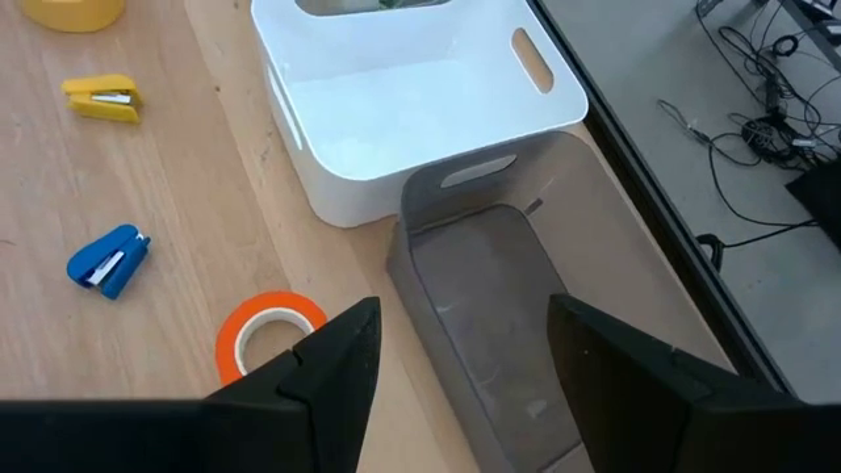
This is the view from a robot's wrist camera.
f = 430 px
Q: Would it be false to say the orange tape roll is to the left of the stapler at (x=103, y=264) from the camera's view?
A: yes
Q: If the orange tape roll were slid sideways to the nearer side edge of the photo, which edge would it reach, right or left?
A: left
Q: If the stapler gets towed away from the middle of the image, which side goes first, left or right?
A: left
